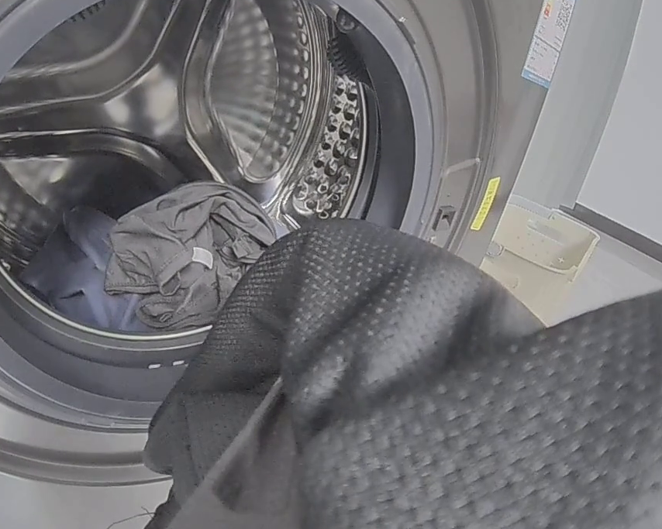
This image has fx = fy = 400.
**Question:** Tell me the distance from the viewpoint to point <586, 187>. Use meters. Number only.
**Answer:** 2.169

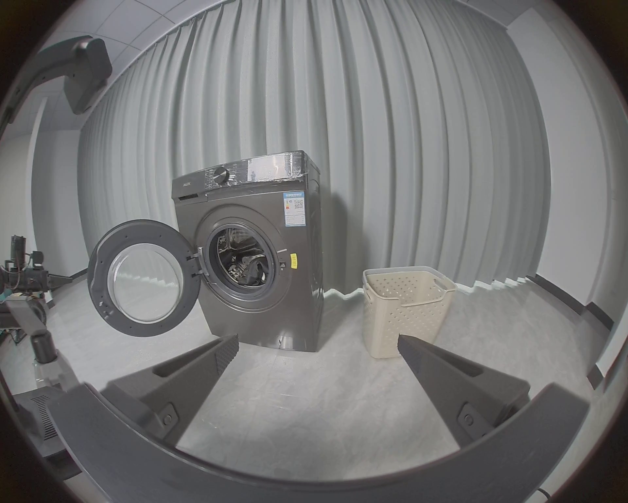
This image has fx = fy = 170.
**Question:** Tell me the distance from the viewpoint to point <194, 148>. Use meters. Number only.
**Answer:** 0.994

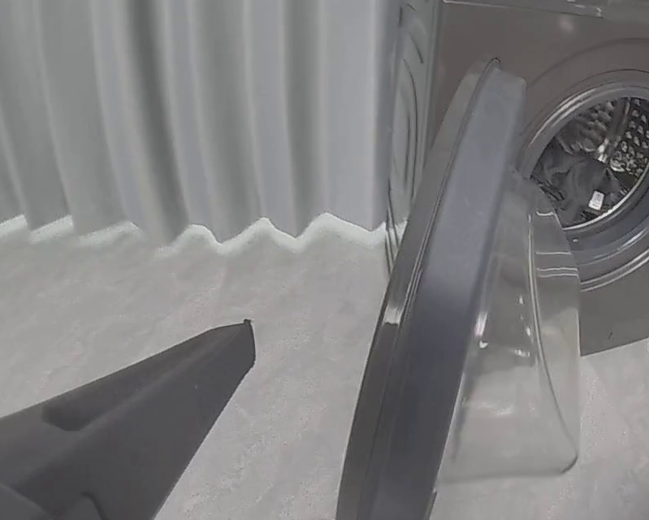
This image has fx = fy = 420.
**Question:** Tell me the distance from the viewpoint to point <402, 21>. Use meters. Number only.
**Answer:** 0.668

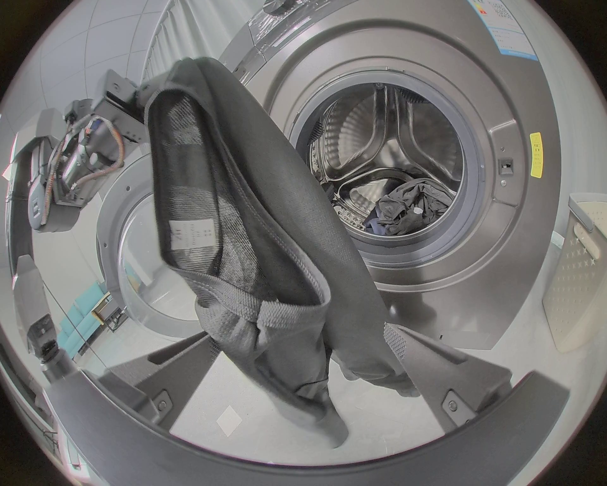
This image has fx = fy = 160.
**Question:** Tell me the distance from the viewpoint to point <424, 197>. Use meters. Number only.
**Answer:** 0.341

